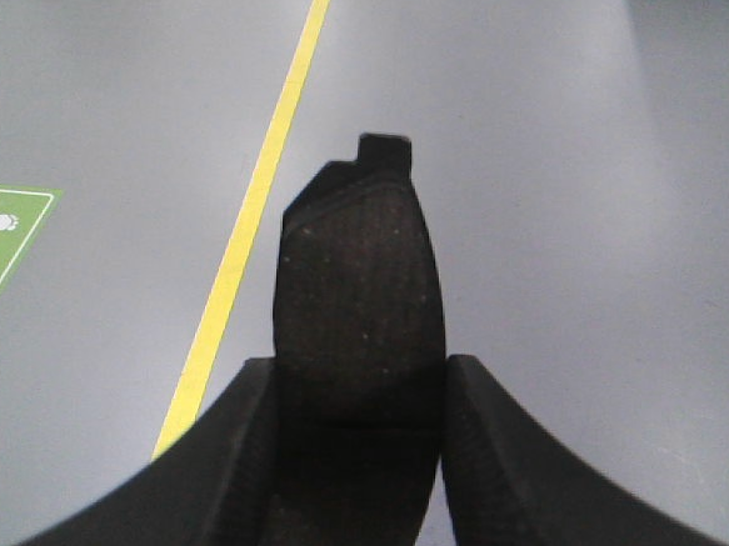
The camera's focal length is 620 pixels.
Q: How far does the surface at 103,385 lie from the point of view of this shot?
A: approximately 1.18 m
Q: Which is nearer to us in this shot, the surface at 146,184 or the surface at 648,430?
A: the surface at 648,430
Q: How far are the surface at 623,234 and the surface at 648,430 from each other?
A: approximately 0.47 m
Q: Give the depth of the surface at 623,234 relative to the camera.
A: approximately 1.40 m
